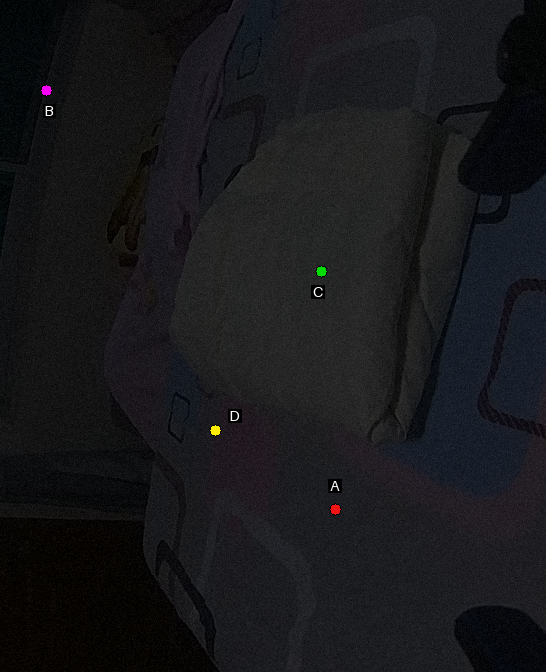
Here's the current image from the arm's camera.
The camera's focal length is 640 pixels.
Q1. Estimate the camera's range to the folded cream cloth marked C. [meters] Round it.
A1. 0.50m.

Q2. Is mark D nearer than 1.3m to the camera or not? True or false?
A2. True.

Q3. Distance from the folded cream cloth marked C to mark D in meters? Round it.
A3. 0.38m.

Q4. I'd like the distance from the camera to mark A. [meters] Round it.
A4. 0.57m.

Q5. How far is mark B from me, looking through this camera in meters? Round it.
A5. 2.09m.

